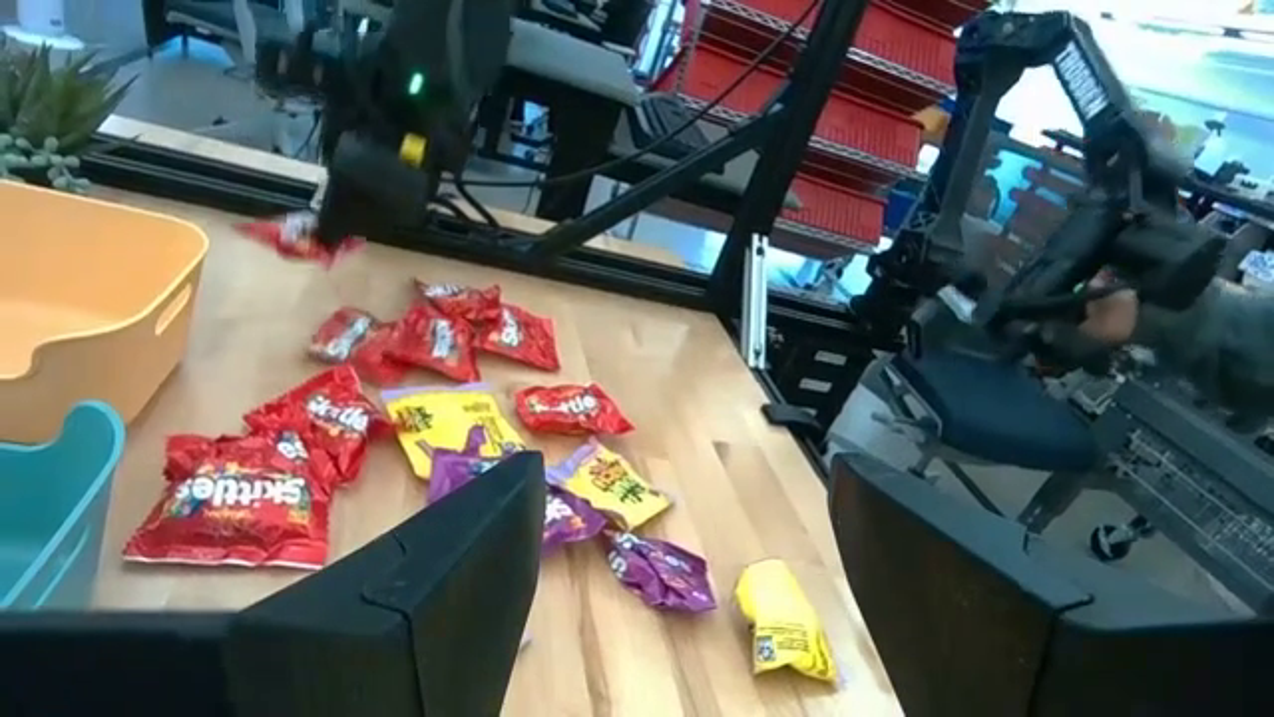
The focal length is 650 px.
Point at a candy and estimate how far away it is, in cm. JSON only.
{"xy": [560, 409], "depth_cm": 47.7}
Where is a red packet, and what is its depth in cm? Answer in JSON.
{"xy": [520, 339], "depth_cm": 54.3}
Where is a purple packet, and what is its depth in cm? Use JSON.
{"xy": [661, 570], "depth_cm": 37.1}
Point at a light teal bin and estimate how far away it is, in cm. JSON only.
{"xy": [54, 475], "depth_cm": 26.4}
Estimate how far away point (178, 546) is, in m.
0.295
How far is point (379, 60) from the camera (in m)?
0.366
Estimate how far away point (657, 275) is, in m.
0.765
